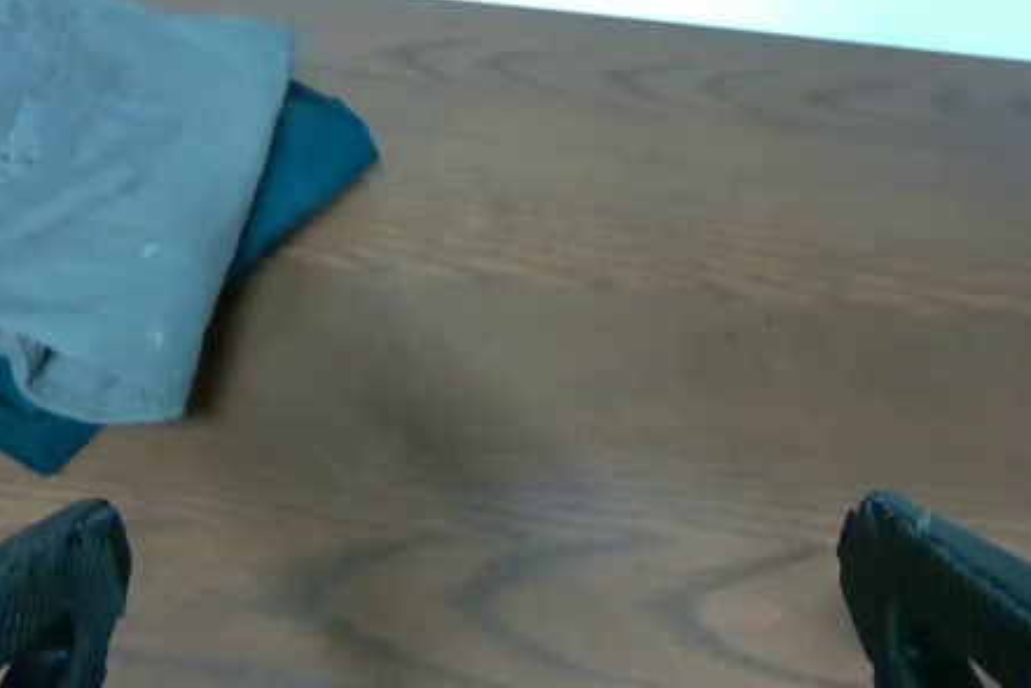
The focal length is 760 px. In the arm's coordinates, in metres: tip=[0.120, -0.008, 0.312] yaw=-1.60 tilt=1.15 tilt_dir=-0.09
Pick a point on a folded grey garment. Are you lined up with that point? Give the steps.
Folded grey garment: pixel (17, 197)
Where the gripper would land if lowered vertically: below the picture
Gap right in the picture ~ -0.231 m
Gap up in the picture ~ 0.258 m
Picture right, in the arm's axes = (cos(yaw), sin(yaw)) = (cos(-1.60), sin(-1.60)) = (-0.029, -1.000)
Picture up, in the arm's axes = (-sin(yaw), cos(yaw)) = (1.000, -0.029)
Move = gap right * picture right + gap up * picture up = -0.231 * (-0.029, -1.000) + 0.258 * (1.000, -0.029) = (0.265, 0.224) m
New position = tip + move = (0.120, -0.008) + (0.265, 0.224) = (0.385, 0.216) m
Distance to move = sqrt(0.265**2 + 0.224**2) = 0.347 m
Lined up (within 0.02 m)? 0.347 >= 0.02, so no
